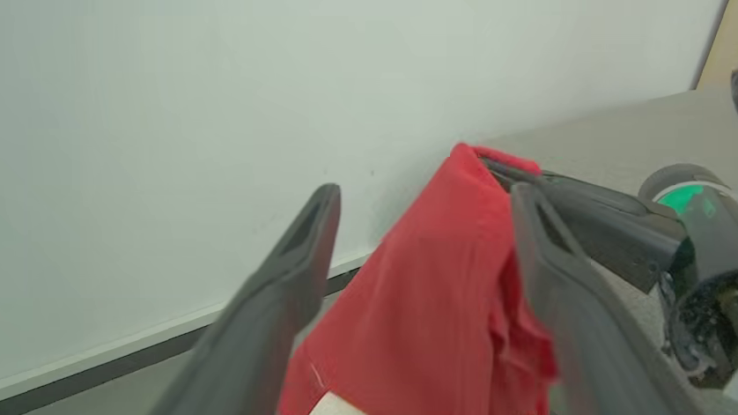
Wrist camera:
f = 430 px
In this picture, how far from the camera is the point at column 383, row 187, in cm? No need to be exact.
79

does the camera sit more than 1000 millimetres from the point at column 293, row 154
No

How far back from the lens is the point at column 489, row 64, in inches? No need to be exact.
31

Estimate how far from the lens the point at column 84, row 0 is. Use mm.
455

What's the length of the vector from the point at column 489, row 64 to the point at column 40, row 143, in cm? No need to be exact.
68

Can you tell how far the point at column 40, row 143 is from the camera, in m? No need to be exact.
0.50

